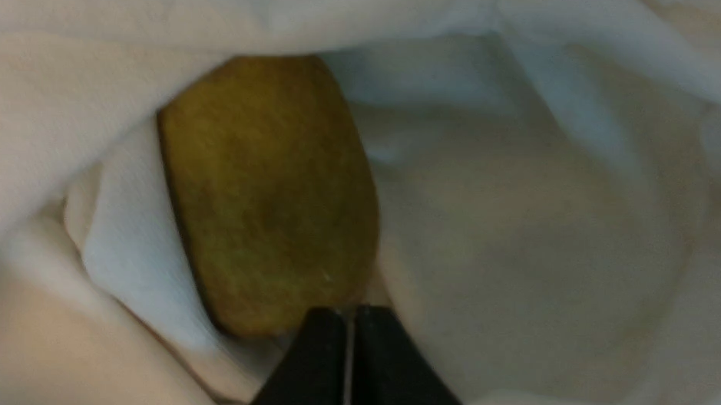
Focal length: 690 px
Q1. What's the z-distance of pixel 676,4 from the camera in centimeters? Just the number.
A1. 14.7

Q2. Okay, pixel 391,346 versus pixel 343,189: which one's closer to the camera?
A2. pixel 391,346

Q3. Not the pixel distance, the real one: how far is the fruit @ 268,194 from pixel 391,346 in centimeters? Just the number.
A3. 4.0

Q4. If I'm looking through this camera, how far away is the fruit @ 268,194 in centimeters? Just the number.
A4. 12.6

